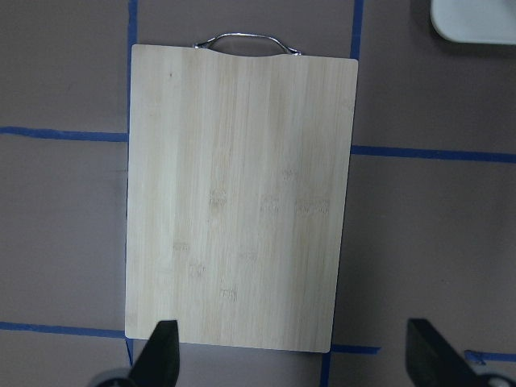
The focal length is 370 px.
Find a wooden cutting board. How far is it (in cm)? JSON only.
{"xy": [240, 140], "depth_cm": 40.9}
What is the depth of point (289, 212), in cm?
42.0
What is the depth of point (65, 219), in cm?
43.5
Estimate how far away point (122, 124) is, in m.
0.418
